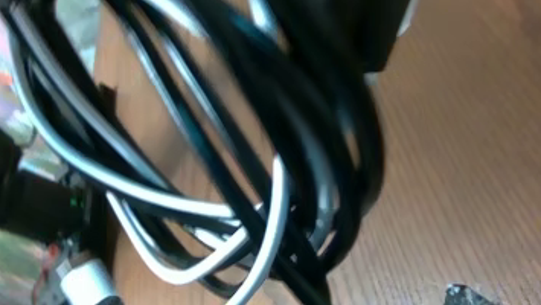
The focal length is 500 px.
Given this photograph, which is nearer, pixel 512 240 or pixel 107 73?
pixel 512 240

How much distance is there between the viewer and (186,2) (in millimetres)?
79

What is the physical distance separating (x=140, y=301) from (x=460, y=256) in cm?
26.5

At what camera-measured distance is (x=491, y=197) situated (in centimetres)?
23.6

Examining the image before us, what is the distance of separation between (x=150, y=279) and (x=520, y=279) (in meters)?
0.29

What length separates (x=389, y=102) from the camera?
0.31 metres

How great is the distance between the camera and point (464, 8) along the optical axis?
0.30 m

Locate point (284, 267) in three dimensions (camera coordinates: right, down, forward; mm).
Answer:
(3, 24, 103)

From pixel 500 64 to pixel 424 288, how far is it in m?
0.13

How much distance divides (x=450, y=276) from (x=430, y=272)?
1.0cm

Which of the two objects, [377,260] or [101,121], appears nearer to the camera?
[101,121]

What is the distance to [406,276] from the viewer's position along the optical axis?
0.25 metres

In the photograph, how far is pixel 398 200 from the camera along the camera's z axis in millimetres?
272

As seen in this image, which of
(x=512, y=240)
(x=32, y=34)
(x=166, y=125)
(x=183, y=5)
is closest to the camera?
(x=183, y=5)

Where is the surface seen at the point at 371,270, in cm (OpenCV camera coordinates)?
(5.4, 6.3, 26.3)

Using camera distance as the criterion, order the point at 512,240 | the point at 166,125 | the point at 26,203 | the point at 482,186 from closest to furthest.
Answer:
the point at 512,240 → the point at 482,186 → the point at 26,203 → the point at 166,125

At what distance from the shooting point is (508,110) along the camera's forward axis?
0.25 meters

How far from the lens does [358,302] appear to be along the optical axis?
26.0 centimetres

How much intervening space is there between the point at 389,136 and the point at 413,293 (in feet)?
0.31

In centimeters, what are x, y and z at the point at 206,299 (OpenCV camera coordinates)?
(-4.5, 10.3, 34.4)

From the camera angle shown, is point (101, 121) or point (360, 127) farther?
point (101, 121)

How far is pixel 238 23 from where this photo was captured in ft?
0.26
